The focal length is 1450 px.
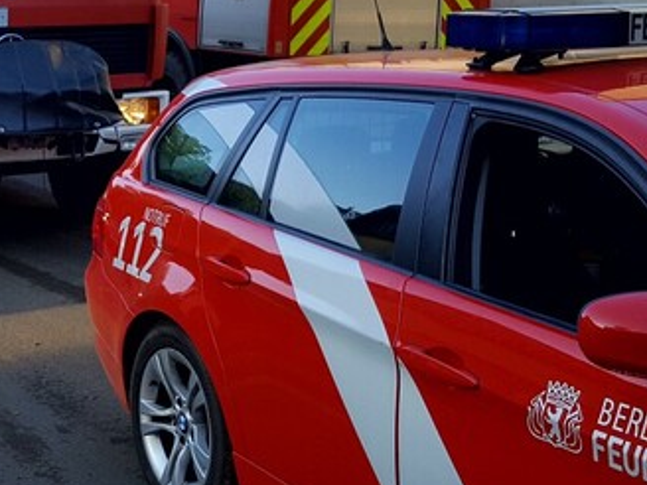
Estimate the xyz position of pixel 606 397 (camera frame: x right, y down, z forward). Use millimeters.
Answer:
(555, 305, 3062)

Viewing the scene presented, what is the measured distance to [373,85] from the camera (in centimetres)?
405

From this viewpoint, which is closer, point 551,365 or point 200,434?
point 551,365

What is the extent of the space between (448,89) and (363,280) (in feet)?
1.75

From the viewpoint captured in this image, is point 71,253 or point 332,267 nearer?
point 332,267

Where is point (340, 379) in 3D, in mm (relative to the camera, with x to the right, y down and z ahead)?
(37, 349, 3804)

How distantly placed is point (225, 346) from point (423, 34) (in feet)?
32.9

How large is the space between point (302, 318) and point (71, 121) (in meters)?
4.71

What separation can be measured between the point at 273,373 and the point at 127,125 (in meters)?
4.87

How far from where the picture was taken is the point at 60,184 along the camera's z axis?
33.6ft

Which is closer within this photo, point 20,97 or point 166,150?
point 166,150

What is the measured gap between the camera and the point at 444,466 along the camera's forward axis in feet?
11.4

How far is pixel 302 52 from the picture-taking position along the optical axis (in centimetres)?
1337

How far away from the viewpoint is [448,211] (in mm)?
3623

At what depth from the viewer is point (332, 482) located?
12.8ft

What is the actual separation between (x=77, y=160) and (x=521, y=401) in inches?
225

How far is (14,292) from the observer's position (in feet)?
26.1

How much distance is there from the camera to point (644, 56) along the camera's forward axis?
4.08 m

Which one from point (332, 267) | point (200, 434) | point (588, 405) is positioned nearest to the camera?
point (588, 405)

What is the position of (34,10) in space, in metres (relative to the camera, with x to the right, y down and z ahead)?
(-1.71, -1.38, 8.47)

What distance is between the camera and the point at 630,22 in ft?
12.4

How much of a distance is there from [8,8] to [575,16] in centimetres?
532

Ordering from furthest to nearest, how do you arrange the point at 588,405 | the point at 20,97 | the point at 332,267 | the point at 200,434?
the point at 20,97 → the point at 200,434 → the point at 332,267 → the point at 588,405
